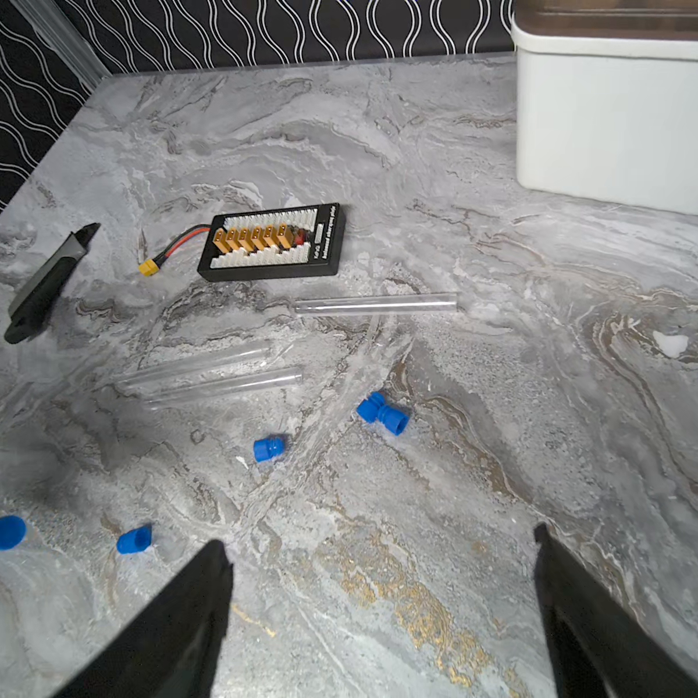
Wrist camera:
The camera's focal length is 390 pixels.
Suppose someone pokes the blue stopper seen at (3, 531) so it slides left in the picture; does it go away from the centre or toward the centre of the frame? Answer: away from the centre
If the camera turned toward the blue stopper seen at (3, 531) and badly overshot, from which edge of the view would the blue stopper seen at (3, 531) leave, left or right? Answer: right
